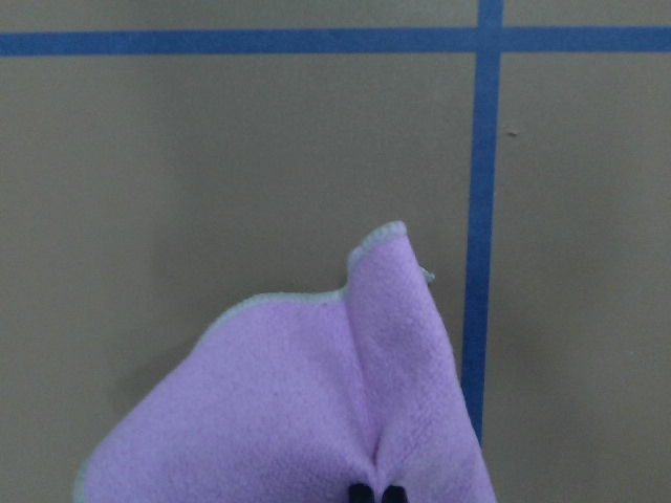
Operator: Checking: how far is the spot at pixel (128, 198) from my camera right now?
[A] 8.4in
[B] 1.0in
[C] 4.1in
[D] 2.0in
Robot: [A]
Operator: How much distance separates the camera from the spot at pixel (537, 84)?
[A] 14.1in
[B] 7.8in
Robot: [B]
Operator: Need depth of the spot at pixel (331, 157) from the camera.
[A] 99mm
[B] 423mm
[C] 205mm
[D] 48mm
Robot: [C]
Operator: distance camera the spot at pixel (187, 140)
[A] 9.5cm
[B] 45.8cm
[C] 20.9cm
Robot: [C]
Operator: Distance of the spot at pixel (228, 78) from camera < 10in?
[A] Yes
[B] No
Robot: [A]
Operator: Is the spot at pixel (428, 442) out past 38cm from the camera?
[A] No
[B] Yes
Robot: [A]
